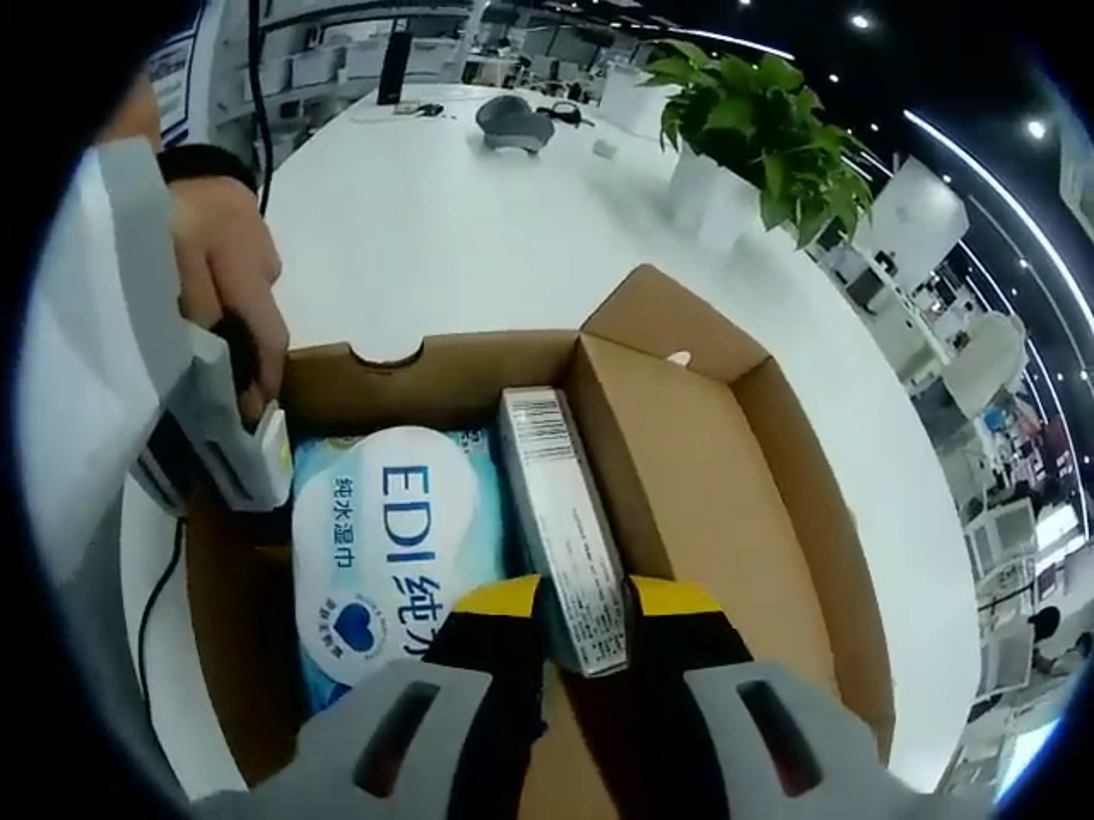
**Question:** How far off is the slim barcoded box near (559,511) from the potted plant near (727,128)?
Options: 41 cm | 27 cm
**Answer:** 41 cm

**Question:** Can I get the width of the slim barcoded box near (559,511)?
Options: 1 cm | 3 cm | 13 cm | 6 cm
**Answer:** 3 cm

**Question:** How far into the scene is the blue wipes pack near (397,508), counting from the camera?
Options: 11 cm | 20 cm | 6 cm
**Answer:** 11 cm

